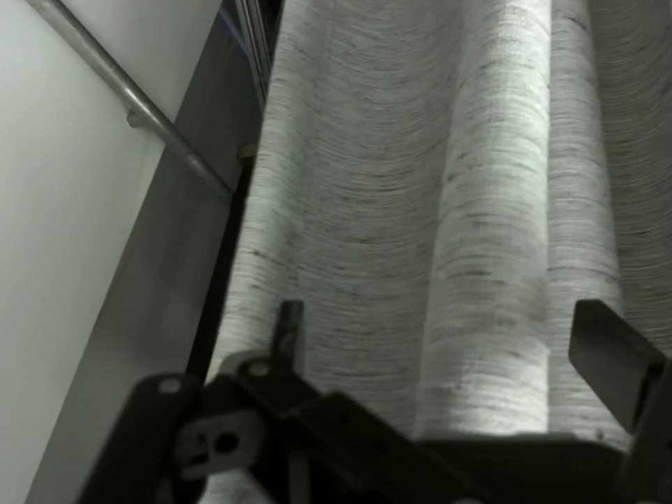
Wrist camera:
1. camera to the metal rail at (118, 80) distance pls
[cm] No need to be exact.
103 cm
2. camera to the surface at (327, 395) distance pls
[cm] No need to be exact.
10 cm
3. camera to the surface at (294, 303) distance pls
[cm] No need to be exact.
15 cm
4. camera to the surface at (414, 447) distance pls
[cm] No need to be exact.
8 cm
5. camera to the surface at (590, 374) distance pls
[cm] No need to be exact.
15 cm
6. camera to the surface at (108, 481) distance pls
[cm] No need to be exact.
8 cm
